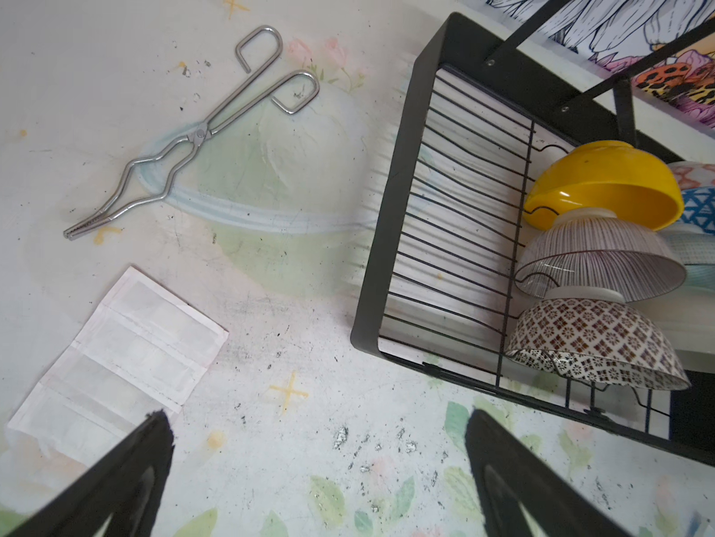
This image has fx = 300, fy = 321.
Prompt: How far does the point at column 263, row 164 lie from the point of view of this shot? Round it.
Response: Looks like 25cm.

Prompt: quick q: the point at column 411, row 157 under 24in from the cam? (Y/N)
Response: Y

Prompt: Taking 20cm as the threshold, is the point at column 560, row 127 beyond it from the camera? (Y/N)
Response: Y

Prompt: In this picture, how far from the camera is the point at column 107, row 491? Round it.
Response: 6cm.

